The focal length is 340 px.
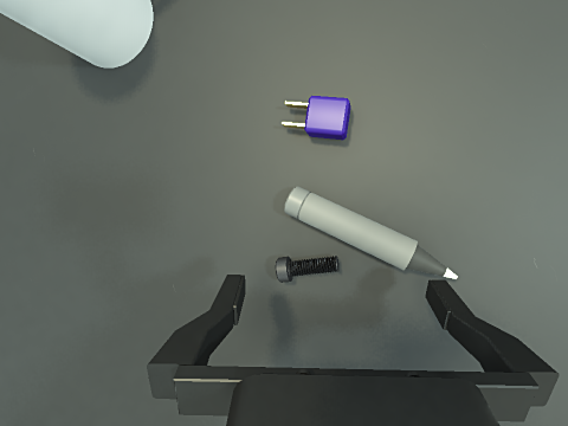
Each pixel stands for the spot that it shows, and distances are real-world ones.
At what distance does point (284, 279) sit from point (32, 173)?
0.719ft

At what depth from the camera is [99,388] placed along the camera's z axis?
0.251 m

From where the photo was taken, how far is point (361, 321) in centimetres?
20.2

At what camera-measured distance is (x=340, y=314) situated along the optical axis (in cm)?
20.5

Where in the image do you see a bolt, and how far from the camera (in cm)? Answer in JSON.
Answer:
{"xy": [304, 268], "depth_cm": 20.0}

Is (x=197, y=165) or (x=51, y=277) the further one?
(x=51, y=277)

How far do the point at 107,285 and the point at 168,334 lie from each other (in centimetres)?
5.9

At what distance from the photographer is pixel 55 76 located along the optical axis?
269 mm

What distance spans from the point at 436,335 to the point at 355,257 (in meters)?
0.064

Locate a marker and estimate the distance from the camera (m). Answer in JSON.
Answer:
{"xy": [362, 233], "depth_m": 0.185}

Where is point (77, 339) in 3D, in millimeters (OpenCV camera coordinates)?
(-151, 93, 257)

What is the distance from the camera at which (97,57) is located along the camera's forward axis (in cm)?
23.9

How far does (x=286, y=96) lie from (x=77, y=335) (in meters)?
0.230

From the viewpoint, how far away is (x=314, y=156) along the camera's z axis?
0.212 m

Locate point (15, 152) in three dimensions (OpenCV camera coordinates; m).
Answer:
(-0.210, -0.048, 0.277)

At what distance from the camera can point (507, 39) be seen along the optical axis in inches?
7.23

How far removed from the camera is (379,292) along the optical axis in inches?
7.85

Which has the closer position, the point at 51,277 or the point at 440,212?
the point at 440,212

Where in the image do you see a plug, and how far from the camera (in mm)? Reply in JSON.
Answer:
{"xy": [323, 117], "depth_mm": 196}

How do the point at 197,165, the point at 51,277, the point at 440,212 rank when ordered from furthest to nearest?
the point at 51,277 → the point at 197,165 → the point at 440,212
